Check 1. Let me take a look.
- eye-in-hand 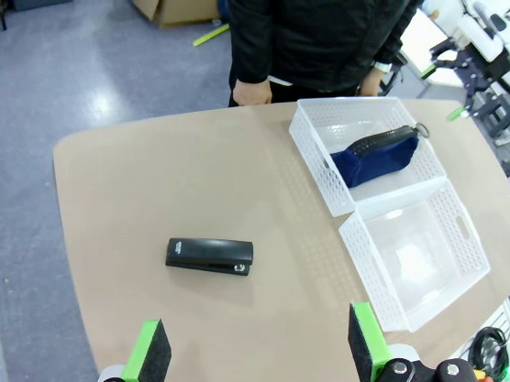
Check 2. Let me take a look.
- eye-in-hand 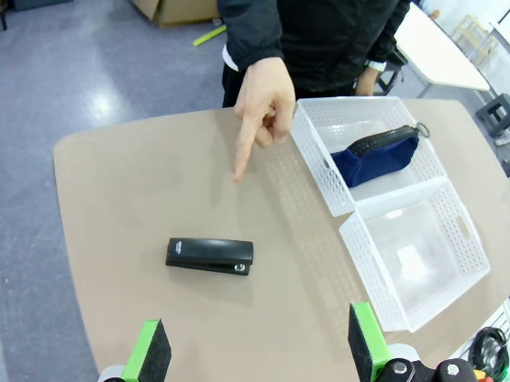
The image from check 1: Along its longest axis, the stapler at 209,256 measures 4.4 in.
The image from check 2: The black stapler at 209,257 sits 16.8 in from the camera.
